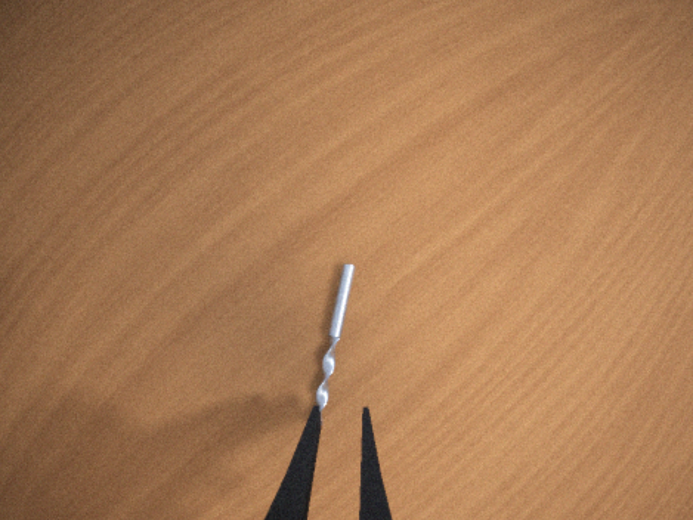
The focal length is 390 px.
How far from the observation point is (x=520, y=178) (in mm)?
181

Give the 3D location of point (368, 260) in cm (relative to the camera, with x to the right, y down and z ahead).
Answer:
(1.0, 0.0, 17.0)

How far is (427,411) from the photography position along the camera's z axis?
0.163m

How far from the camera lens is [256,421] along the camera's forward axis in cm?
15.7

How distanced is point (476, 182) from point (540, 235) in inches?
1.64

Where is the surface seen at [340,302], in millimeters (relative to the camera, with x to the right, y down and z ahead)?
(-2, 17, 161)

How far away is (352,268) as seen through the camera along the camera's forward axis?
0.164 meters

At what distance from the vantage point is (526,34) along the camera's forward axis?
196 mm

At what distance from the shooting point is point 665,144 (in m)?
0.196

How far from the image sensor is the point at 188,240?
16.5 centimetres

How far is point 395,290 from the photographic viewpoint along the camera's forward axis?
169 millimetres

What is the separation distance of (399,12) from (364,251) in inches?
5.46

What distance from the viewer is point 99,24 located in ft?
0.581

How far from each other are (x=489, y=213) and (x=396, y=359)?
3.20 inches

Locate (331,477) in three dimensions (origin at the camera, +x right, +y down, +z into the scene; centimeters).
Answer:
(-0.8, 9.6, 15.6)
